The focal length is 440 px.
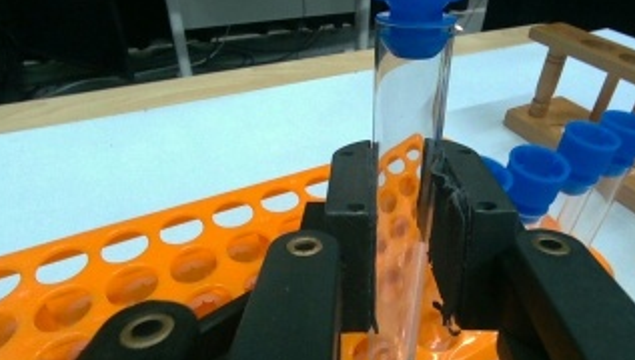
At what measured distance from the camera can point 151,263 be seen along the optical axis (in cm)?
18.0

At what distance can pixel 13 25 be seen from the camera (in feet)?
5.601

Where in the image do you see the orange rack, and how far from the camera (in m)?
(85, 285), 0.172 m

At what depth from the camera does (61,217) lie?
27.4 cm

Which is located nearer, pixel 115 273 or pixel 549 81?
pixel 115 273

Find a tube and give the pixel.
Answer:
(411,195)

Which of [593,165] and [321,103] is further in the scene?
[321,103]

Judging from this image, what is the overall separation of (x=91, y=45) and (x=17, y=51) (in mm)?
397

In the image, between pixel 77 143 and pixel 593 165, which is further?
pixel 77 143

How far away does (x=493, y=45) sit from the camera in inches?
21.77

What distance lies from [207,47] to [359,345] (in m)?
2.104

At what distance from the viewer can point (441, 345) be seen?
14.5 centimetres

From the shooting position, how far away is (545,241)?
70mm

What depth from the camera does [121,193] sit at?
29.1 cm

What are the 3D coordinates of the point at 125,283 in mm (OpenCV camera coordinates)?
(-73, 39, 175)

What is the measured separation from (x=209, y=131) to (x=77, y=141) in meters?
0.094

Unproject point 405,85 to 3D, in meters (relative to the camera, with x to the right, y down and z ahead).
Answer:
(0.014, -0.015, 0.068)

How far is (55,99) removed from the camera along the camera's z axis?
436 millimetres

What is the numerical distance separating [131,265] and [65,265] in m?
0.090
